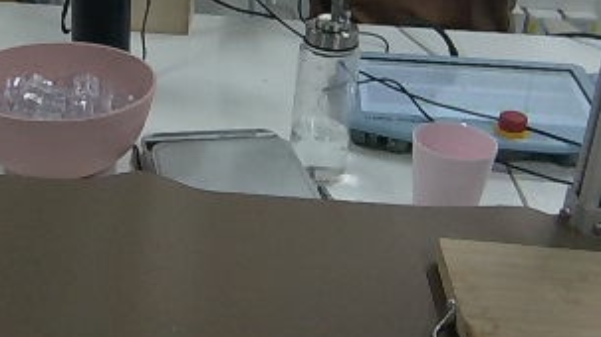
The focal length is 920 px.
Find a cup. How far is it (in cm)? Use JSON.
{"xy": [453, 155], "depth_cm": 86.9}
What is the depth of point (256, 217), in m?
0.670
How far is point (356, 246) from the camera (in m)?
0.640
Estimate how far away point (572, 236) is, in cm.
64.8
